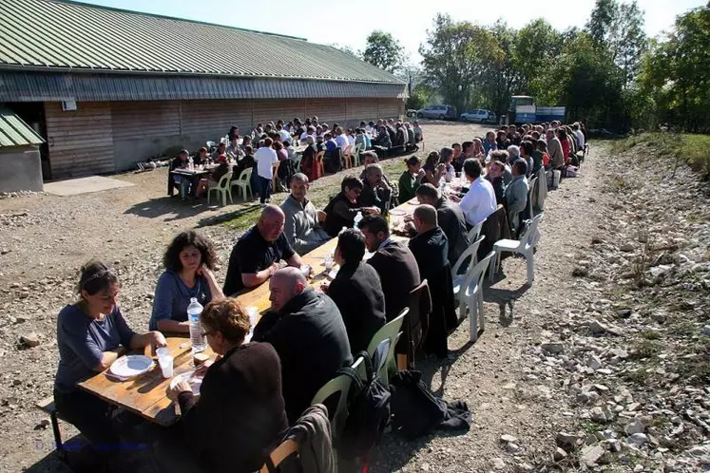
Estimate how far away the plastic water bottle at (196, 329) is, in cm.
367.2
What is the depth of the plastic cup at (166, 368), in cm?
338.1
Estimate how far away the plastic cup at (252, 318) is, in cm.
428.5
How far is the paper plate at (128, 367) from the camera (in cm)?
348.2
